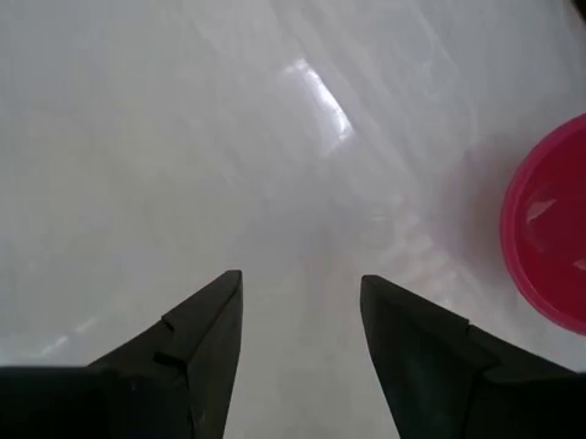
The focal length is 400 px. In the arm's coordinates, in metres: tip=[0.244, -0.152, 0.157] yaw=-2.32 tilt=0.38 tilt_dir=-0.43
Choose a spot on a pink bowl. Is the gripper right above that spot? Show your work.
Pink bowl: at (576, 223)
Spot straight below the gripper: (308, 250)
Gap right in the image ≈ 0.151 m
Gap up in the image ≈ 0.017 m
Image right, in the arm's axes = (cos(yaw), sin(yaw)) = (cos(-2.32), sin(-2.32)) = (-0.681, -0.732)
Image up, in the arm's axes = (-sin(yaw), cos(yaw)) = (0.732, -0.681)
Move = gap right · image right + gap up · image up = 0.151 · (-0.681, -0.732) + 0.017 · (0.732, -0.681) = (-0.090, -0.122) m
Target = tip + move = (0.244, -0.152) + (-0.090, -0.122) = (0.154, -0.274) m
Distance to move = √((-0.090)² + (-0.122)²) = 0.152 m
Lined up (within 0.02 m)? 0.152 ≥ 0.02, so no
